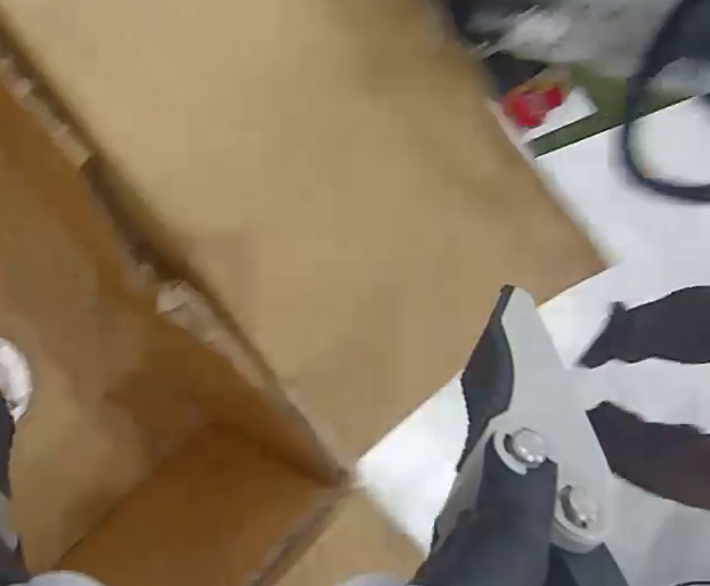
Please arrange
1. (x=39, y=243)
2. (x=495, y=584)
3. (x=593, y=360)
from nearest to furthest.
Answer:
(x=495, y=584) < (x=39, y=243) < (x=593, y=360)

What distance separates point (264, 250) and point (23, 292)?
0.598 feet

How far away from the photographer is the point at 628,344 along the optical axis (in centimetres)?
124.1

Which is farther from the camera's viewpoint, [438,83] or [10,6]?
[438,83]

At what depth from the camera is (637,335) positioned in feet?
3.937

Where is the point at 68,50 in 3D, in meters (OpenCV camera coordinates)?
(-0.088, -0.077, 0.153)

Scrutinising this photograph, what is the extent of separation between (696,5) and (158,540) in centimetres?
26.6

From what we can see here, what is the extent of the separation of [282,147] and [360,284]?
0.183 feet

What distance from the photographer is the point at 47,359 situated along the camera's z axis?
0.926 ft

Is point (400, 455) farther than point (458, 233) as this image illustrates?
Yes

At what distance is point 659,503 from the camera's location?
1.460 metres

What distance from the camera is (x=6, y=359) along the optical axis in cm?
26.6

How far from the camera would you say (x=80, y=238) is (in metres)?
0.270

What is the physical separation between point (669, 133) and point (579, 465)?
5.729ft

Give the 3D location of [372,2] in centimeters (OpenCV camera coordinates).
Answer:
(0.7, -10.4, 19.5)

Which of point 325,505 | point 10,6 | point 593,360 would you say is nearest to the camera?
point 10,6

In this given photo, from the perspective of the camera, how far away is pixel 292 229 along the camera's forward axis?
0.188 metres

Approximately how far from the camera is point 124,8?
15.9 cm

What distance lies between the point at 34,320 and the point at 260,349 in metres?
0.176

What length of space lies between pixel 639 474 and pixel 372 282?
39.11 inches

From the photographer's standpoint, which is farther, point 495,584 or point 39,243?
point 39,243

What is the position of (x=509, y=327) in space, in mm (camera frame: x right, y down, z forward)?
(30, 7, 119)

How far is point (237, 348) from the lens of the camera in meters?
0.187
